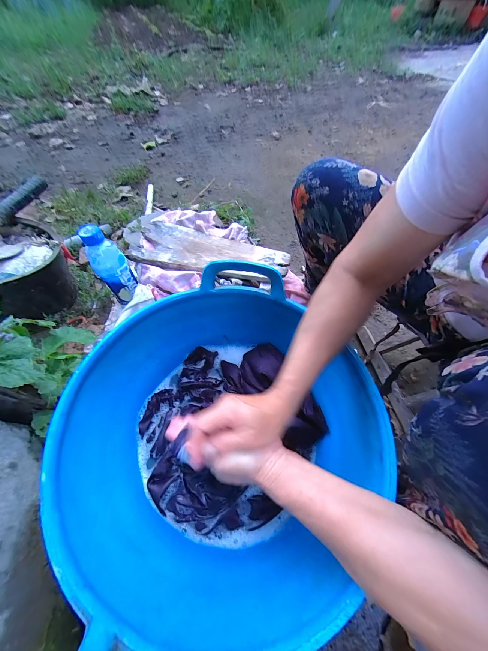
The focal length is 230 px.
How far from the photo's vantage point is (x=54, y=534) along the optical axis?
0.221 meters

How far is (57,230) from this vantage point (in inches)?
34.03

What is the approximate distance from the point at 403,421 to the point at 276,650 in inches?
17.65

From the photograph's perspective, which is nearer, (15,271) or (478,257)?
(478,257)

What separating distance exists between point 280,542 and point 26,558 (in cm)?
31.4

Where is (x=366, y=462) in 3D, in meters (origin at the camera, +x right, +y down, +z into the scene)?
(0.150, 0.168, 0.283)

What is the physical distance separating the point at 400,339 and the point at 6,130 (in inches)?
97.61

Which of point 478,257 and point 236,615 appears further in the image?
point 236,615

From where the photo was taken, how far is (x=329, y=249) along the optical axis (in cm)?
37.6

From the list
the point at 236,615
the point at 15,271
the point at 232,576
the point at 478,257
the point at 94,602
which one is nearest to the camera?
the point at 478,257

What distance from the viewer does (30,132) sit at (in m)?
1.430

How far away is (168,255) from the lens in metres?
0.577

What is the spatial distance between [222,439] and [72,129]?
220.0 centimetres

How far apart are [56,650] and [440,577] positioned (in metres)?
0.426

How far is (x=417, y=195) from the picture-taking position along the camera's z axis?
0.189 meters

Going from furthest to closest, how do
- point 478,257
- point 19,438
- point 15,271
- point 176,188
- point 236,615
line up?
point 176,188 → point 15,271 → point 19,438 → point 236,615 → point 478,257

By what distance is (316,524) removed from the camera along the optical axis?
20.2cm

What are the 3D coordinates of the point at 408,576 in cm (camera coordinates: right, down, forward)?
(11.3, 17.3, 15.9)

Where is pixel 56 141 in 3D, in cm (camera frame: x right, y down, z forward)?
(-113.4, -111.6, 139.7)

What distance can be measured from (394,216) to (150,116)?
204.3 cm

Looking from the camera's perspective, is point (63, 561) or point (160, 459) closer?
point (63, 561)

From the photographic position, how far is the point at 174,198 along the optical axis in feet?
3.444

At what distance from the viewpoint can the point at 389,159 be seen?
1182 millimetres
